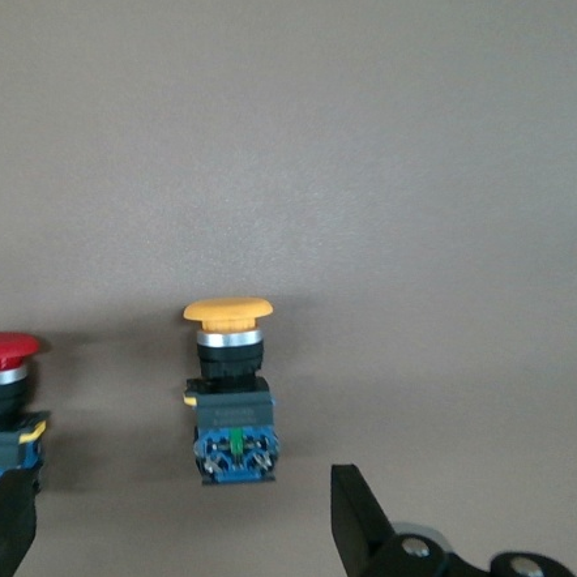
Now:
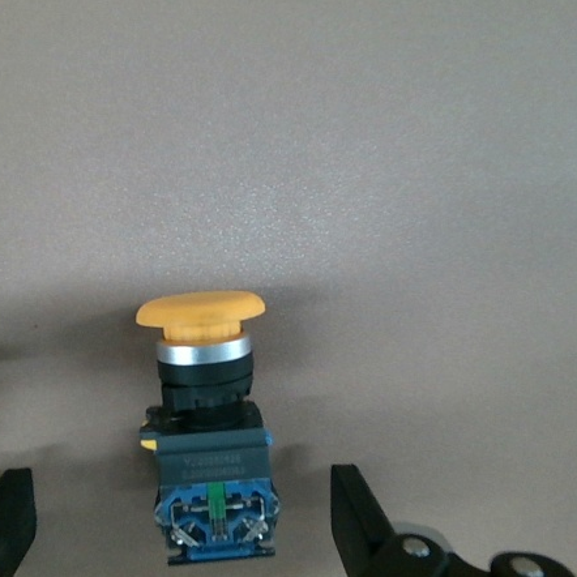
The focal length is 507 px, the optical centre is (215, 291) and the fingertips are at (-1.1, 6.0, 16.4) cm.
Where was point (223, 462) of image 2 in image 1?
[242, 414]
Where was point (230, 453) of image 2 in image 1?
[246, 408]
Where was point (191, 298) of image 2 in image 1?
[221, 301]
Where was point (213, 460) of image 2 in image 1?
[235, 412]
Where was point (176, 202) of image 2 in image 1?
[210, 233]
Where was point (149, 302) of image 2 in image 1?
[192, 303]
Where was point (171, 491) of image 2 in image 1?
[205, 433]
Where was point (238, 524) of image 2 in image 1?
[250, 457]
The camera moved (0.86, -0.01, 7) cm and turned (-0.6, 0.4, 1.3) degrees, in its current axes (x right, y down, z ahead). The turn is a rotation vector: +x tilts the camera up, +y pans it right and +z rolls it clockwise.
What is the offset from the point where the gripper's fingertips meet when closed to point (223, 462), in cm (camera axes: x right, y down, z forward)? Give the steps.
In image 1: (242, 414)
Lens distortion: small
Corrected for the turn = (242, 414) rotated by (0.6, -0.4, -1.3) degrees = (241, 408)
Parallax in y = 408 - 462 = -54 px
Pixels from centre = 408 - 291 = 117 px
Depth = (focal length * move down - pixels from centre * move ahead) / parallax = (507 * (-0.01) - 117 * 7) / (-54) = (-5.07 - 819) / (-54) = -824.07 / (-54) = 15.3 cm
Right of the camera = (x - centre x) * depth / focal length = (223 - 215) * 15.3 / 507 = 0.2 cm
Down from the camera = (y - centre y) * depth / focal length = (462 - 291) * 15.3 / 507 = 5.2 cm
Offset = (right, down, depth) - fingertips = (0.2, 5.2, 15.3) - (-1.1, 6.0, 16.4) = (1.3, -0.8, -1.1) cm
Between the fingers? yes
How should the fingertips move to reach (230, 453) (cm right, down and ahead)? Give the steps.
In image 1: (246, 408)
Lens distortion: small
Corrected for the turn = (246, 408) rotated by (0.6, -0.4, -1.3) degrees = (245, 402)
Parallax in y = 402 - 453 = -51 px
Pixels from centre = 402 - 291 = 111 px
Depth = (focal length * move down - pixels from centre * move ahead) / parallax = (507 * (-0.01) - 111 * 7) / (-51) = (-5.07 - 777) / (-51) = -782.07 / (-51) = 15.3 cm
Right of the camera = (x - centre x) * depth / focal length = (230 - 215) * 15.3 / 507 = 0.5 cm
Down from the camera = (y - centre y) * depth / focal length = (453 - 291) * 15.3 / 507 = 4.9 cm
Offset = (right, down, depth) - fingertips = (0.5, 4.9, 15.3) - (-1.1, 6.0, 16.4) = (1.6, -1.1, -1.1) cm
Between the fingers? maybe
